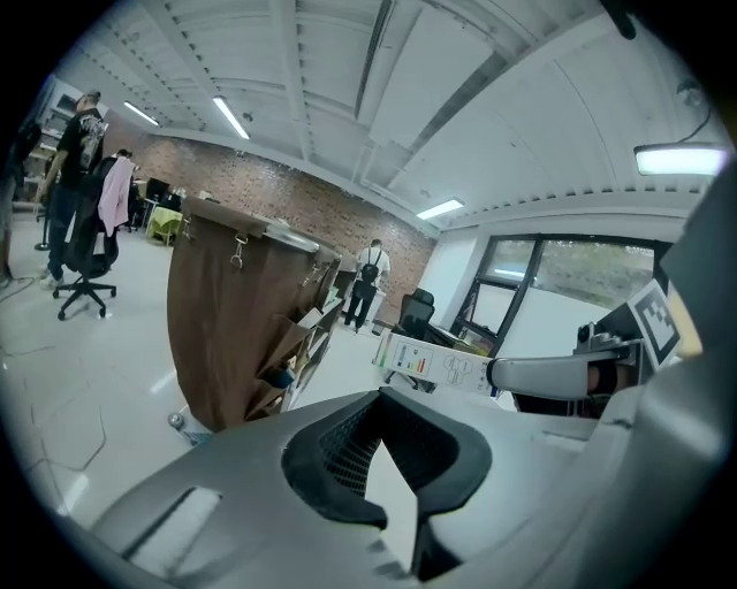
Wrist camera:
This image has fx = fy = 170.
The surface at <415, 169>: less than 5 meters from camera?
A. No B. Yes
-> B. Yes
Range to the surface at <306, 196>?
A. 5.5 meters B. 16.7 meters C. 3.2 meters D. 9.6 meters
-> C. 3.2 meters
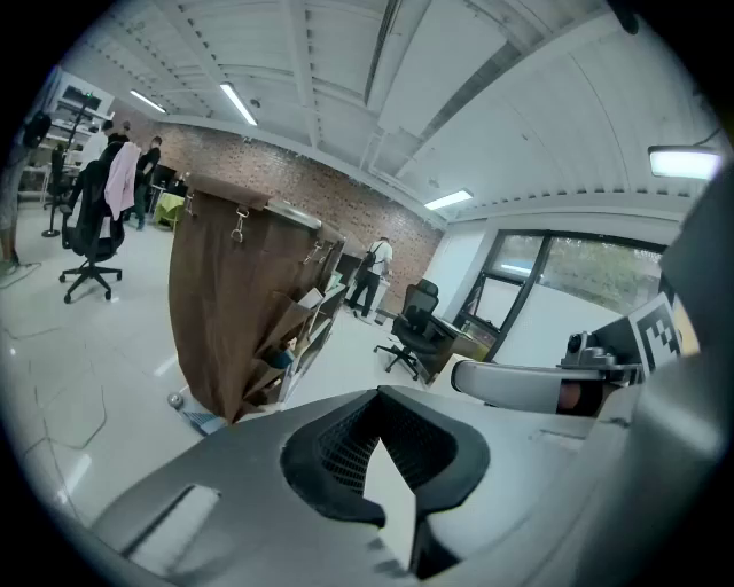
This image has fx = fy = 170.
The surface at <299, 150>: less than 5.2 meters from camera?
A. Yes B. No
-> A. Yes
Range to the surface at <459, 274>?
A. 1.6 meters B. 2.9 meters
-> B. 2.9 meters
